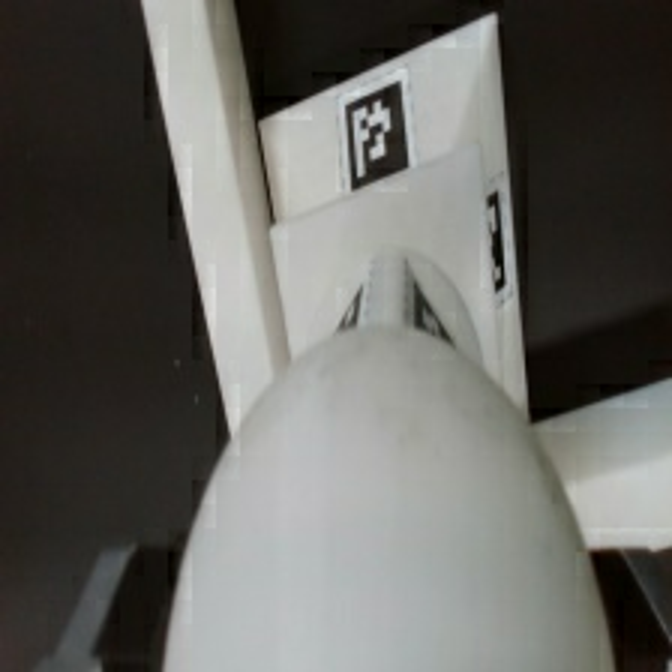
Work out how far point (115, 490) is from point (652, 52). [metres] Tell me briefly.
Best guess: 0.242 m.
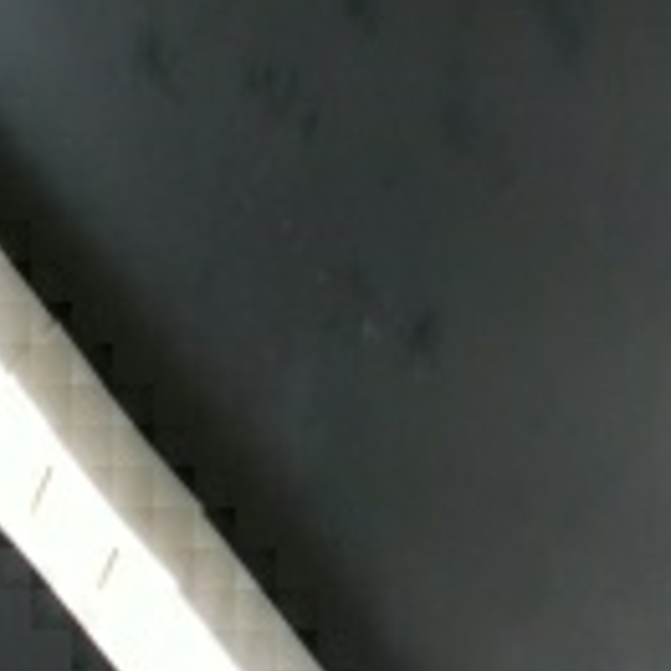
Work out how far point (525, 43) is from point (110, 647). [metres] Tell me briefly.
Best guess: 0.141 m.
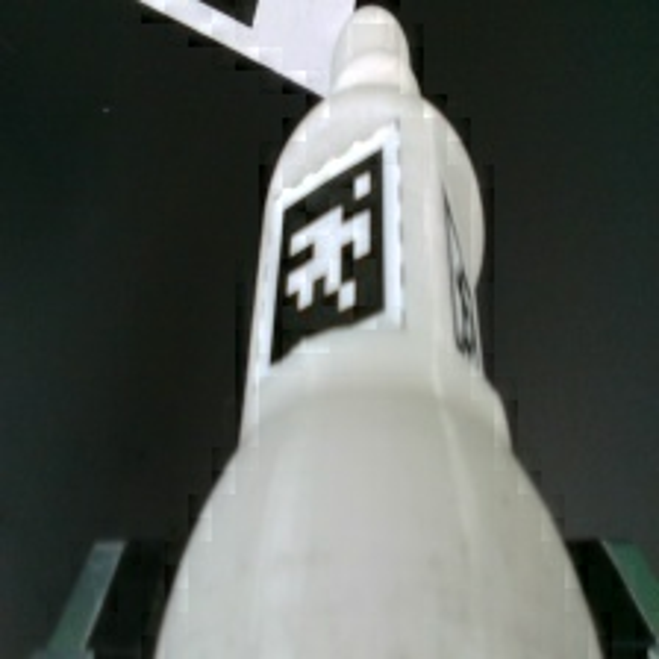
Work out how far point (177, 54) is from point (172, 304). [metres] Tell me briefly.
Best guess: 0.077 m.
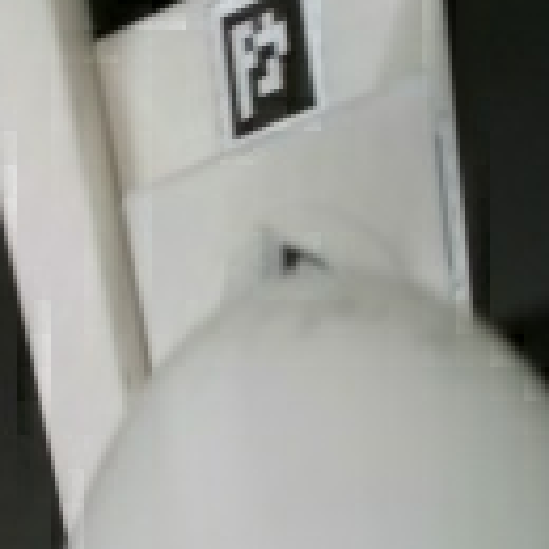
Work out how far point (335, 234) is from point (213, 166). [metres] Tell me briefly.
Best guess: 0.023 m.
